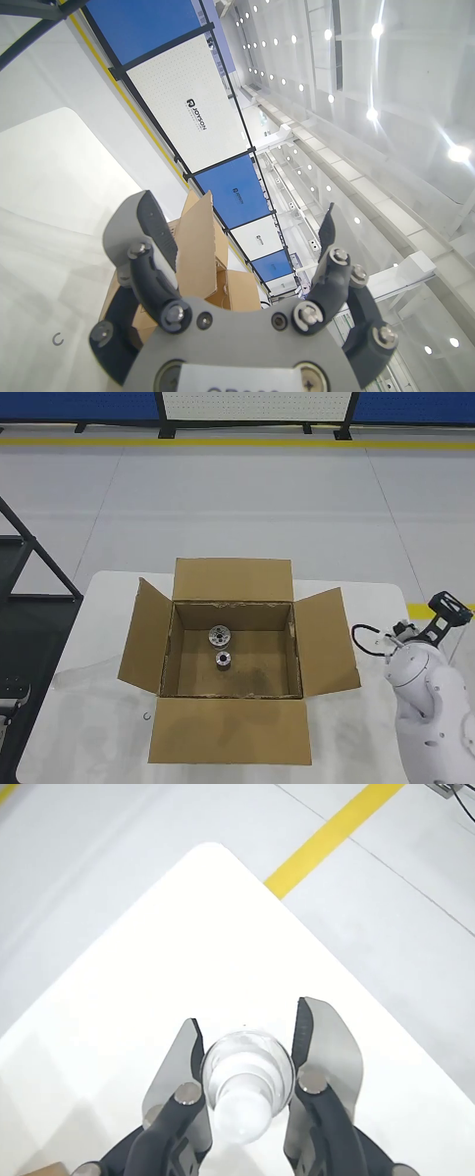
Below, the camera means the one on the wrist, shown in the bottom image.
- Looking at this photo, what's the depth of point x=336, y=833?
- 102.2 cm
- How far is point x=262, y=858 to point x=301, y=1075?
- 112.7 cm
- how far is point x=456, y=945 from point x=336, y=833 in real life
- 56.2 cm
- Estimate the camera's range to point x=313, y=849.
- 103.4 cm
- What depth would a depth sensor at the camera report for point x=262, y=858?
- 110.5 cm
- Which of point x=15, y=817 or point x=456, y=945 is the shorter distance from the camera?
- Point x=456, y=945
- i need the depth for point x=301, y=1075
- 8.9 cm
